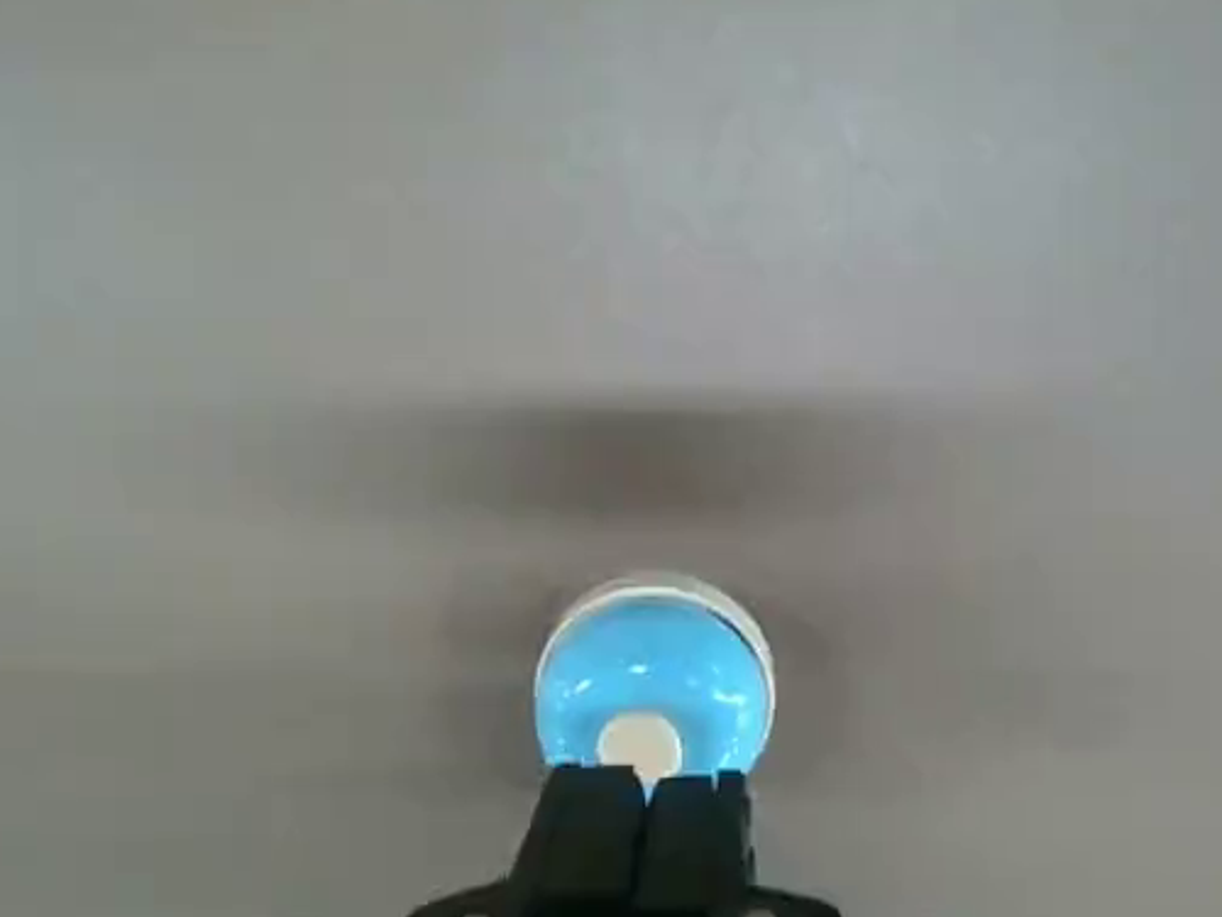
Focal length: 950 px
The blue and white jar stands 4.0 cm high.
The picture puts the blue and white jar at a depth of 22.1 cm.
